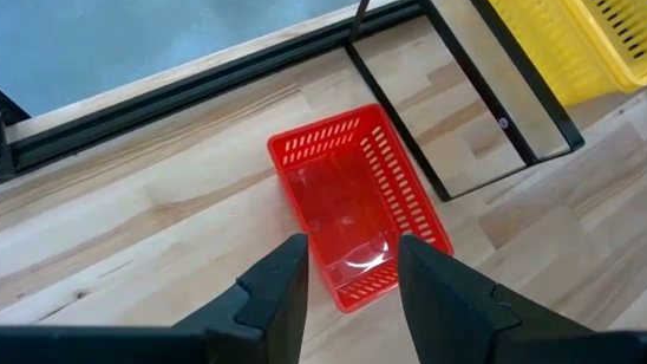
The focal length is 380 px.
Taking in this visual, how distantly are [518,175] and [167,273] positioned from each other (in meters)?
0.38

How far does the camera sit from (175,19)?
134.5cm

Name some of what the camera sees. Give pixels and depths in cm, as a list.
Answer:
- red basket (352,202): 37.7 cm

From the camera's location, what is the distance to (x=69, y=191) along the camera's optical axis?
1.057ft

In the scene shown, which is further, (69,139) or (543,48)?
(69,139)

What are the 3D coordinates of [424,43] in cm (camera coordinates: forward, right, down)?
(46.0, 12.1, -16.5)

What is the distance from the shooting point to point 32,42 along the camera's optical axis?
1197 millimetres

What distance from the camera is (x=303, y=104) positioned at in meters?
0.40

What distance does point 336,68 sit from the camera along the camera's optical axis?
0.42 metres

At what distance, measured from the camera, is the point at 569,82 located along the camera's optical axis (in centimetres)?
25.2

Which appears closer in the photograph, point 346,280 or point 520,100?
point 520,100

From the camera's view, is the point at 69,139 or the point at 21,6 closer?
the point at 69,139

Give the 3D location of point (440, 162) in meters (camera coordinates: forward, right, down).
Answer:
(0.416, 0.127, -0.021)

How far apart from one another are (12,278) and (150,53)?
3.827ft

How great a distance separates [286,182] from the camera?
312 mm

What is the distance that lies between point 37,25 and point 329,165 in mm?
1327

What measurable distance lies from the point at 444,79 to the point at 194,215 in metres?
0.32

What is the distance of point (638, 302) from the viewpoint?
0.42 meters
